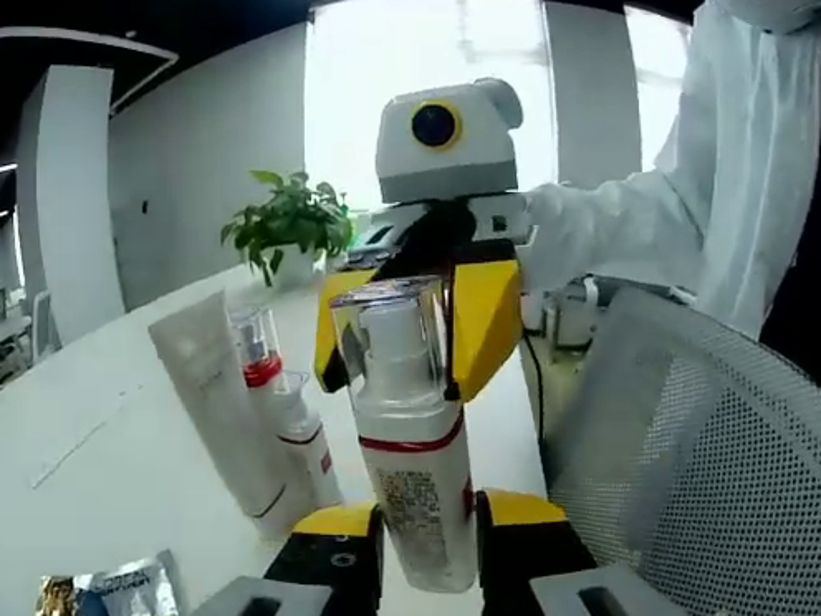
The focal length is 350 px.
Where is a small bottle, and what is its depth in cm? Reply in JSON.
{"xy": [386, 320], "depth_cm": 8.1}
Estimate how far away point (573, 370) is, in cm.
187.3
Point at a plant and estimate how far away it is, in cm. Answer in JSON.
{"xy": [302, 216], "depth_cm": 88.0}
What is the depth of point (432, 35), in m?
1.815
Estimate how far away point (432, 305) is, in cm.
8.5
